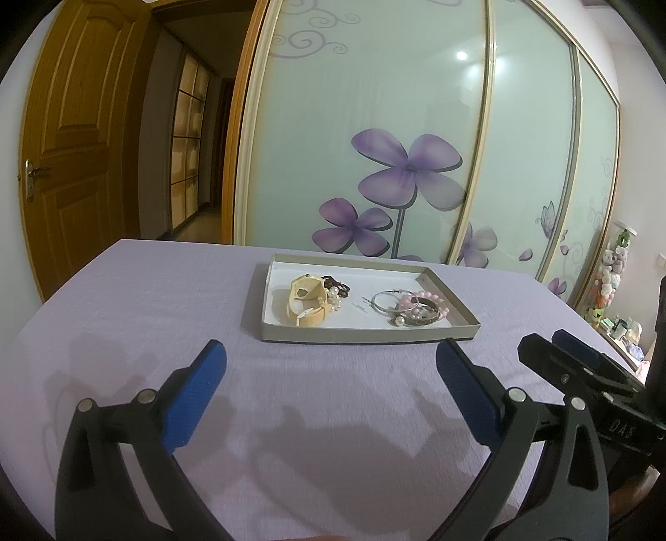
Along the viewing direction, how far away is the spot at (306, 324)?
approx. 294 millimetres
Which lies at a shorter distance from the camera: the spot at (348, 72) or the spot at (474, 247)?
the spot at (348, 72)
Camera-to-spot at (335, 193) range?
approx. 800 millimetres
